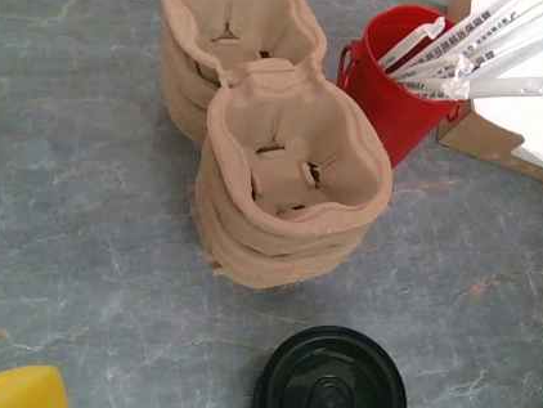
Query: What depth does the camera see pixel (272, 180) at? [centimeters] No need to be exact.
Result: 33 cm
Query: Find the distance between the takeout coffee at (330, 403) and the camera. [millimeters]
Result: 323 mm
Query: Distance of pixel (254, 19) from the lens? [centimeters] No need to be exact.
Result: 38 cm
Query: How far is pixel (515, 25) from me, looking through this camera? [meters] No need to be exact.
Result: 0.35 m
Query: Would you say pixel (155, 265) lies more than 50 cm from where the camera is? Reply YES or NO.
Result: NO
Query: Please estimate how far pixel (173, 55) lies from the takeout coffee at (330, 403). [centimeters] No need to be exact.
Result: 25 cm
